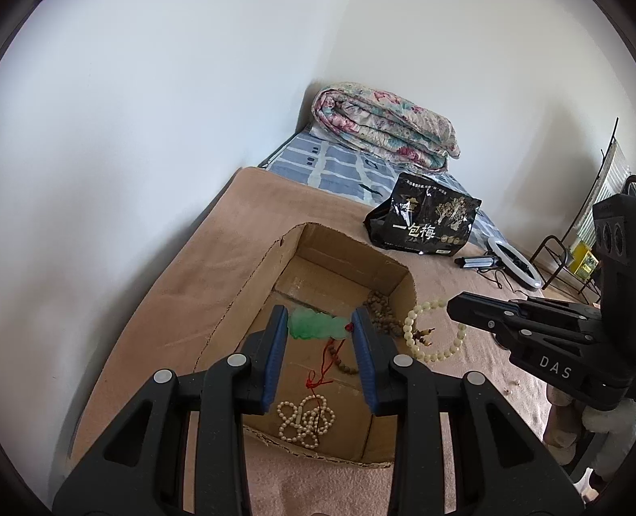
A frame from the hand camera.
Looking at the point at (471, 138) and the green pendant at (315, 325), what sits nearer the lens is the green pendant at (315, 325).
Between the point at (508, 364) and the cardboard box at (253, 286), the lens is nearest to the cardboard box at (253, 286).
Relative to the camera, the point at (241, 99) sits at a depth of 36.5cm.
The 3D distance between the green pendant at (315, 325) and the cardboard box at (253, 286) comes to 13.6cm.
